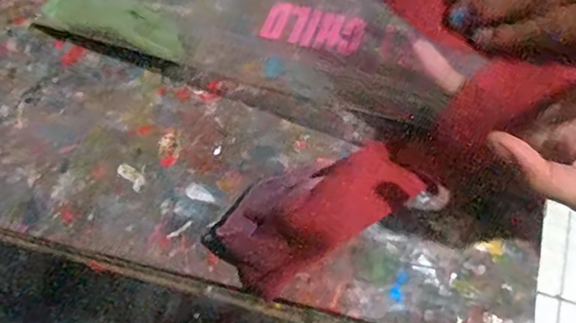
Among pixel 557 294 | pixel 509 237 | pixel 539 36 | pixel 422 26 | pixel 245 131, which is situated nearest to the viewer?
pixel 539 36

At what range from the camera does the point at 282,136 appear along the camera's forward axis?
1.222 feet

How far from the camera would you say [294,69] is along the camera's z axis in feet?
1.26

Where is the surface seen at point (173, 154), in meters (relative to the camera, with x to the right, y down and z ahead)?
(-0.076, -0.005, 0.371)

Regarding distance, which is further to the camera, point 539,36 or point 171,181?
point 171,181

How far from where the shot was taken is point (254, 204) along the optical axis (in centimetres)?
35.6

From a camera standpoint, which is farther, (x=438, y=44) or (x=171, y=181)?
(x=171, y=181)

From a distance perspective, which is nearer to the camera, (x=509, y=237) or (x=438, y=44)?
(x=438, y=44)

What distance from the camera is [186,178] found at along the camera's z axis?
0.36 meters

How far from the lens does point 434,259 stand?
0.34m

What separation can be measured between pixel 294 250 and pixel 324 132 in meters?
0.08

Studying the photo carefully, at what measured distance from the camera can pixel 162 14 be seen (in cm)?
40.6

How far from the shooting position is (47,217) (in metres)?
0.36

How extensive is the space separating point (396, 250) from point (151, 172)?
167 mm

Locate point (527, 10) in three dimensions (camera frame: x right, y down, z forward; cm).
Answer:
(12.6, -8.0, 27.0)

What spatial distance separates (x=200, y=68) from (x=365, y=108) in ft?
0.39

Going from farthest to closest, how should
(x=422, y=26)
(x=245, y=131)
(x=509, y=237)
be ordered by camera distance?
1. (x=245, y=131)
2. (x=509, y=237)
3. (x=422, y=26)

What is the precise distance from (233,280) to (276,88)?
13.3 centimetres

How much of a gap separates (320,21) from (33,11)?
0.21 metres

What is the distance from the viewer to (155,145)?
14.72 inches

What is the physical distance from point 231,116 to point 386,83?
0.11 metres

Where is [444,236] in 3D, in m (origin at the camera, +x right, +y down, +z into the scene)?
(0.101, 0.049, 0.344)

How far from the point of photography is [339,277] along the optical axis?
1.115ft
